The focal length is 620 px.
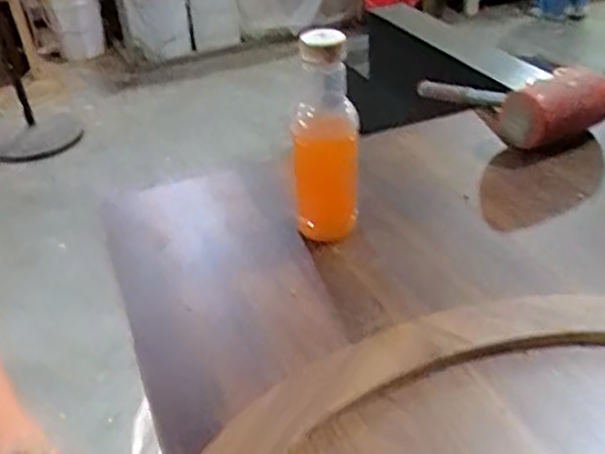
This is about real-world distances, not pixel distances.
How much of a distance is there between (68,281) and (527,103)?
1.682 meters

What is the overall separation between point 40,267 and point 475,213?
180.5 centimetres

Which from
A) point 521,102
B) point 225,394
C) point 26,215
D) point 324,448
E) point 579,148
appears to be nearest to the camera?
point 324,448

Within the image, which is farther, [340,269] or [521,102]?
[521,102]

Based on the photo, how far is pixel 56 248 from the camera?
212.4 cm

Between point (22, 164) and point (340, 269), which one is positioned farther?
point (22, 164)

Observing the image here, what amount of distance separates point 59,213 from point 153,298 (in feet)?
5.761

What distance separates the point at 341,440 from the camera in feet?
1.441

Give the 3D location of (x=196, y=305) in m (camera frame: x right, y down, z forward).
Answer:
(-0.100, 0.074, 0.588)

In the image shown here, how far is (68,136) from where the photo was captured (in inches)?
95.31

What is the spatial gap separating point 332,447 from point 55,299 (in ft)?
6.118

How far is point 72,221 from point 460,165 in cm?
169.7

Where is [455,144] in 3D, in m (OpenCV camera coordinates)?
(0.190, -0.102, 0.772)

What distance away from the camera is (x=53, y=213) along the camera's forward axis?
2.211 m

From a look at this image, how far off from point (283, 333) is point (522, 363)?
0.197 m

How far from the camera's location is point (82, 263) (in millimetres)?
2091

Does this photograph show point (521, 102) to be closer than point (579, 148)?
No

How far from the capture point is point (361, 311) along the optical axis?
55.8 centimetres

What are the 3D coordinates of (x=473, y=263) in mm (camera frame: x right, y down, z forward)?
(171, 36, 621)

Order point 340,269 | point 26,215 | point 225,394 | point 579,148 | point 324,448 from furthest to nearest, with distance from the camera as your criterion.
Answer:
point 26,215
point 579,148
point 340,269
point 225,394
point 324,448

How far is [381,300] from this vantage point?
57.2 centimetres

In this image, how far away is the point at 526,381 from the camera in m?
0.476

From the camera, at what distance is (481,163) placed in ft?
2.484
